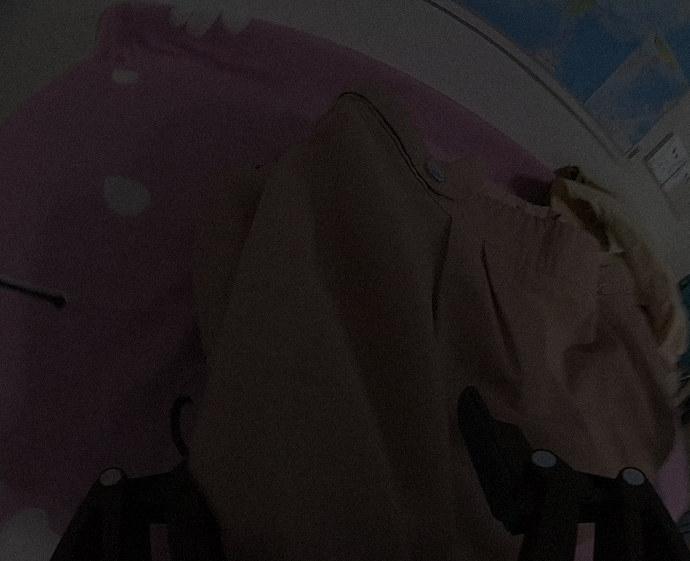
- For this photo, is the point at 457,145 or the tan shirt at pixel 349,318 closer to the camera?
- the tan shirt at pixel 349,318
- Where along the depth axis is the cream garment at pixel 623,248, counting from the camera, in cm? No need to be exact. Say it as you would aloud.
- thirty-one centimetres
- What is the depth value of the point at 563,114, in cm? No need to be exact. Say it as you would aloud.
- thirty-two centimetres
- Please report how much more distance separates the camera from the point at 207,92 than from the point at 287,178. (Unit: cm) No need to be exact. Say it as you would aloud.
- ten centimetres
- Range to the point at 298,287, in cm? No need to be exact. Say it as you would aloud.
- ten centimetres
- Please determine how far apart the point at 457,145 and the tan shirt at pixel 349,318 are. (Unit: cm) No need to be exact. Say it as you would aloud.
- thirty-three centimetres
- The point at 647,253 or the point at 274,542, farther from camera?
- the point at 647,253
